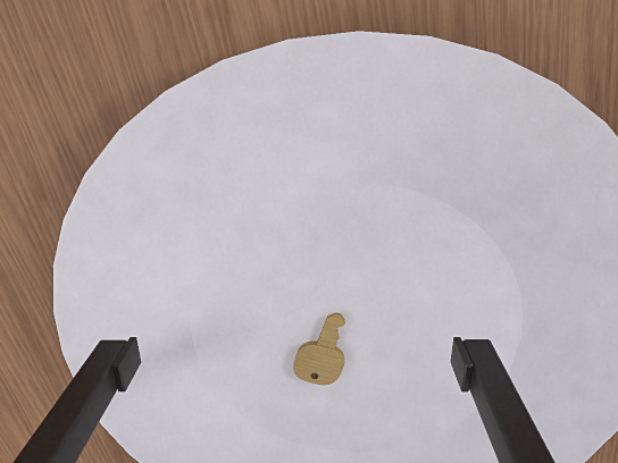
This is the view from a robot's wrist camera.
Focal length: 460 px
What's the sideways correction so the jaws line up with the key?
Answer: right by 9 mm
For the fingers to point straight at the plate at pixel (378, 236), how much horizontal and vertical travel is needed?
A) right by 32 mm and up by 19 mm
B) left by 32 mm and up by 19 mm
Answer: A)
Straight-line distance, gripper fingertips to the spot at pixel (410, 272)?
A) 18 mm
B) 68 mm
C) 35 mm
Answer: B)
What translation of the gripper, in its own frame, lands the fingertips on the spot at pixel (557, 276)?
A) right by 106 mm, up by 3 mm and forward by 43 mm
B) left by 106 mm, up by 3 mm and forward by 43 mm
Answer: A)
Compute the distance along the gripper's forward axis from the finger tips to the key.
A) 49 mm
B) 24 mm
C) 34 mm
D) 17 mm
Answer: A)
